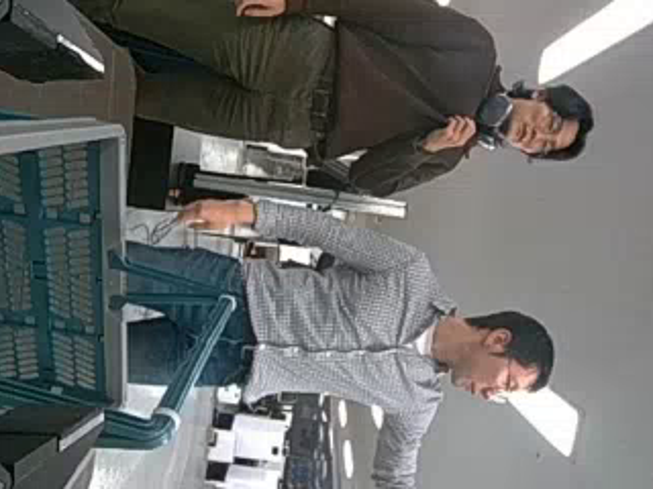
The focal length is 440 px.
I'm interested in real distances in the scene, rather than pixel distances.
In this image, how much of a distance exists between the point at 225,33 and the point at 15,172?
30.04 inches

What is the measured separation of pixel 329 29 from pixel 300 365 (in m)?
0.813

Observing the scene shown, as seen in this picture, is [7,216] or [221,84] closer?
[7,216]

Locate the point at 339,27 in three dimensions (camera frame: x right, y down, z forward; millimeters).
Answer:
(31, -527, 1074)

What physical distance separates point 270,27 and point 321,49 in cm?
13.0

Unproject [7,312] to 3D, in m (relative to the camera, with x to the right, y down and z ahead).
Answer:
(-0.322, 0.069, 0.437)

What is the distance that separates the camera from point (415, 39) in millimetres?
1069

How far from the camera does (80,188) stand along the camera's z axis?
1.280 feet

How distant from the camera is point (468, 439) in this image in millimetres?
3565

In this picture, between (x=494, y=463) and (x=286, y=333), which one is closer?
(x=286, y=333)

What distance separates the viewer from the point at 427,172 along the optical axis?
1.223 metres

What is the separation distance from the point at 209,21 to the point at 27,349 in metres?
0.838

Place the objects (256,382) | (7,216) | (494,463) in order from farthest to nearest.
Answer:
(494,463), (256,382), (7,216)

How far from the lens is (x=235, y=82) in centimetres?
112.4

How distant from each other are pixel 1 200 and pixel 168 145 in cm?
140.2

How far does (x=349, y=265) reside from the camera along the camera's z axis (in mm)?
1159

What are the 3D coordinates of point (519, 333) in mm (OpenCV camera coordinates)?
(468, 217, 1079)

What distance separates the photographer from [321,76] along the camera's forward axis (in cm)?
110.8

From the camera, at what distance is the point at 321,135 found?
119.2cm

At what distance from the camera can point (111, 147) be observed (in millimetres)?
380

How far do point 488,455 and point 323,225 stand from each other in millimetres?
2946

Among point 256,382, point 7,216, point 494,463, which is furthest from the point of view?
point 494,463
